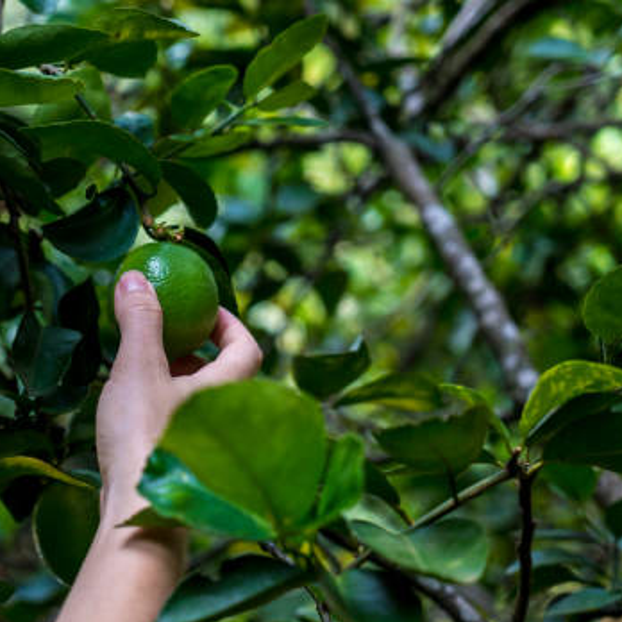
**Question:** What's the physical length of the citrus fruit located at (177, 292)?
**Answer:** approx. 5.4 cm

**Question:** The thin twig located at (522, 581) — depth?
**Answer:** approx. 58.4 cm

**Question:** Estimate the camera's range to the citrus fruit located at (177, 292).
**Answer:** approx. 61.2 cm

